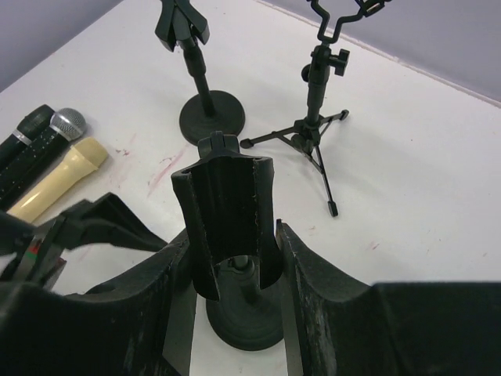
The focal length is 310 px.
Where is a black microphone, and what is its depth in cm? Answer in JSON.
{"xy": [68, 125], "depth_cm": 49.2}
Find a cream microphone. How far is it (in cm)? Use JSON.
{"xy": [88, 154], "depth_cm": 46.6}
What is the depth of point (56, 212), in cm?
47.0
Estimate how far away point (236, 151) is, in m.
0.136
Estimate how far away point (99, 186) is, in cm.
48.6
